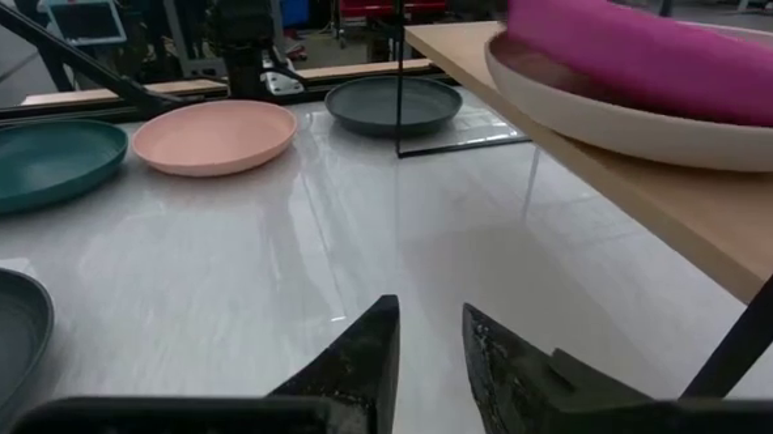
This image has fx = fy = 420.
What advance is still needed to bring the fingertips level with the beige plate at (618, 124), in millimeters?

71

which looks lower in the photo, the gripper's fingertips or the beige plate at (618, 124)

the gripper's fingertips

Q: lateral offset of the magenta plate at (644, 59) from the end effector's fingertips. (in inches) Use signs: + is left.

-4

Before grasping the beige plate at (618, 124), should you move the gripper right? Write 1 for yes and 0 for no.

1

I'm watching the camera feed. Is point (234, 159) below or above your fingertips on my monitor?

above

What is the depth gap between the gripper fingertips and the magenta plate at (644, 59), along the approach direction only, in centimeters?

9

